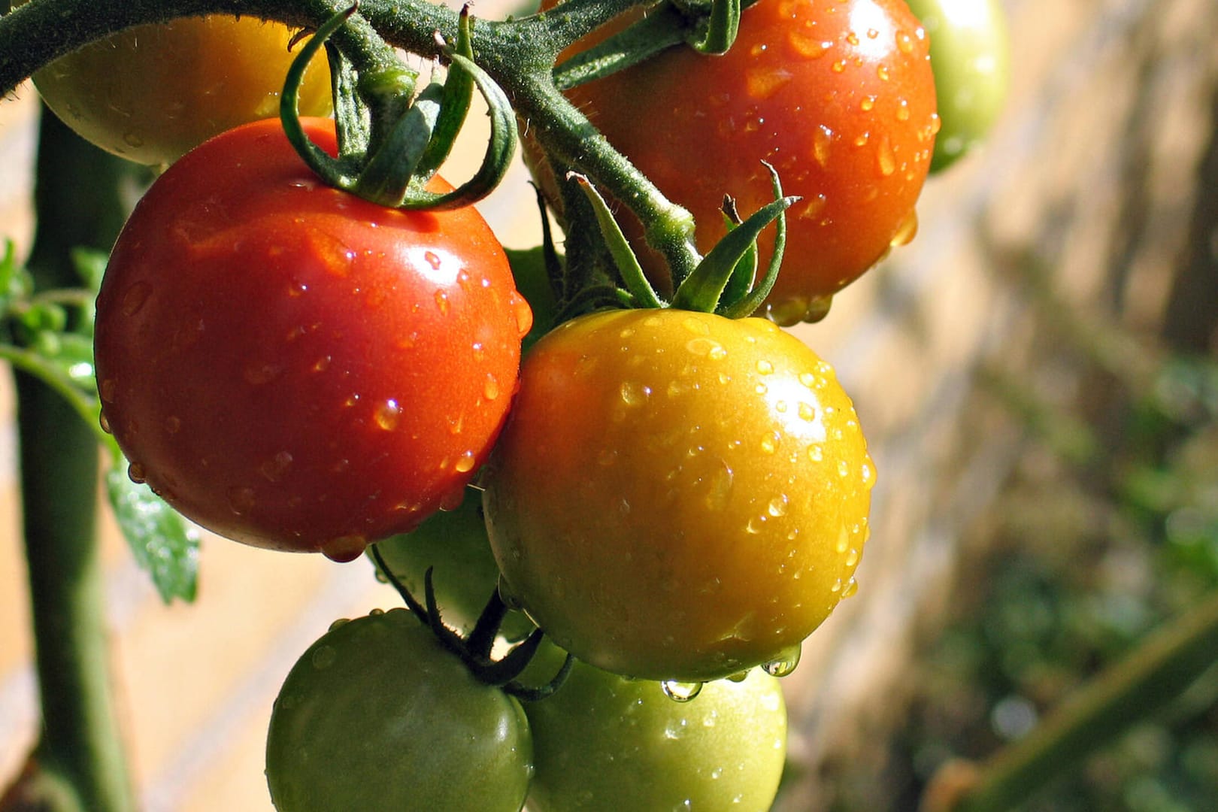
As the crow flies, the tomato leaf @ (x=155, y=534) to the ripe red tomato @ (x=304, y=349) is 0.135 m.
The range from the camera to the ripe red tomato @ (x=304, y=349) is 0.255 m.
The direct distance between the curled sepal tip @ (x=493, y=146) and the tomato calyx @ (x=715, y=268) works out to 0.041 m.
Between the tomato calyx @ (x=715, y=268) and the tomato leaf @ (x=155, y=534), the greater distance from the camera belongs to the tomato leaf.
